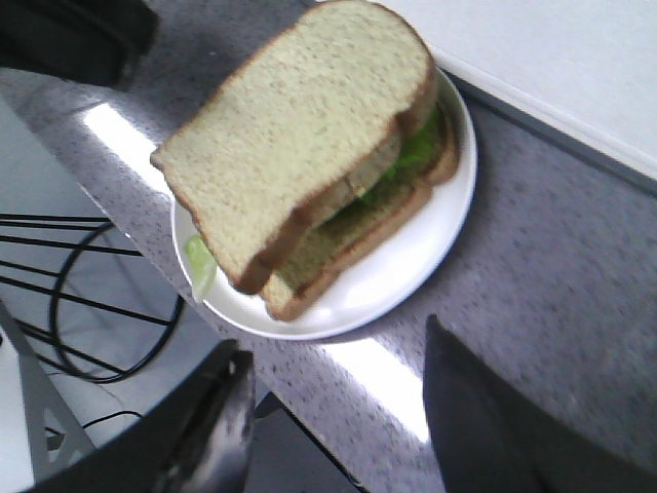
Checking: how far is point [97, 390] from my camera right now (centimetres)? 136.4 cm
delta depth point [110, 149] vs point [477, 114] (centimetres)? 10.4 cm
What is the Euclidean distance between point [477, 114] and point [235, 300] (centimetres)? 17.1 cm
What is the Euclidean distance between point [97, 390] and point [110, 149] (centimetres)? 118.2 cm
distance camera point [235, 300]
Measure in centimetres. 28.9 cm
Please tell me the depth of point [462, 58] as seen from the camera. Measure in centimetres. 28.6 cm
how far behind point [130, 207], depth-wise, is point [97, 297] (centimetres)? 108.8 cm
